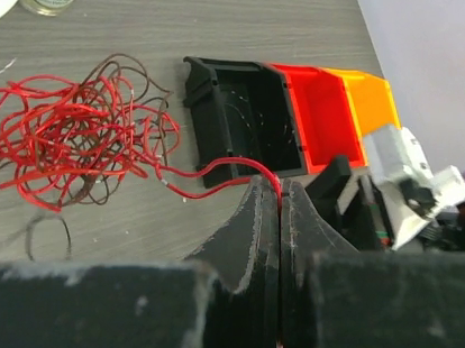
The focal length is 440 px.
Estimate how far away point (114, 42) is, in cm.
53.9
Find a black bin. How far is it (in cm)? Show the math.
Pixel: (237, 101)
Opposite edges: (192, 117), (293, 117)
Size in pixels = 293 − 192 = 101 px
Actual size ≈ 13.2 cm
Distance = focal length × actual size ÷ size in pixels = 440 × 13.2 ÷ 101 = 57.5 cm
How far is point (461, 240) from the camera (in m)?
0.310
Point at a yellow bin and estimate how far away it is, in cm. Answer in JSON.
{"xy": [372, 107], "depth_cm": 77.7}
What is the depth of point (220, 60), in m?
0.595
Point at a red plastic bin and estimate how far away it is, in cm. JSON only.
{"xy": [317, 91], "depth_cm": 71.0}
